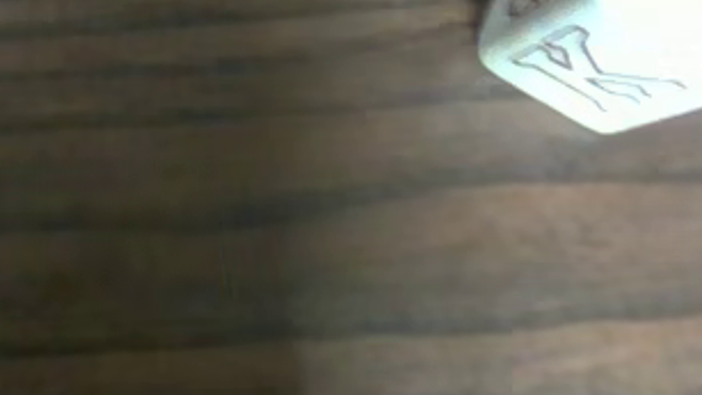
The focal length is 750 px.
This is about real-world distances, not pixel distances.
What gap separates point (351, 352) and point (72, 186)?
5.1cm

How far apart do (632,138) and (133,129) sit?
0.295ft

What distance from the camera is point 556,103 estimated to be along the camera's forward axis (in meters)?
0.138

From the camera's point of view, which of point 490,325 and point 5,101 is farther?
point 490,325

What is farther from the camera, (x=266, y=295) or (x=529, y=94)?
(x=529, y=94)

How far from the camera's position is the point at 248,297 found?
11.5 centimetres

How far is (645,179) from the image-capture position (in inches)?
5.75

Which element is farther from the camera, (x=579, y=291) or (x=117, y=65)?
(x=579, y=291)

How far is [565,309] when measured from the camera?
0.137 meters

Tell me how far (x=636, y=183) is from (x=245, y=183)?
7.3cm

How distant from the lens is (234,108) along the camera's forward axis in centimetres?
11.8

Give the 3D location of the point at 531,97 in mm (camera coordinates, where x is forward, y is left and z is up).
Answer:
(138, -30, 17)

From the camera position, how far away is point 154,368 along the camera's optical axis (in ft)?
0.354

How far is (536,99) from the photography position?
139 millimetres

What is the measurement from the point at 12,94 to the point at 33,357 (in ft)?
0.128

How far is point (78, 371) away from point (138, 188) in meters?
0.029

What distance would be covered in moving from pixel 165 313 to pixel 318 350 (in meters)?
0.025

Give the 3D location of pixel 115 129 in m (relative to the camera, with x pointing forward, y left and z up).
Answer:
(0.111, 0.036, 0.011)

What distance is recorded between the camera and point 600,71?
4.83 inches

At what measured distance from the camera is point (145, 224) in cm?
11.0

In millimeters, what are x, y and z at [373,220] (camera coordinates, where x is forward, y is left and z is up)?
(125, -3, -4)
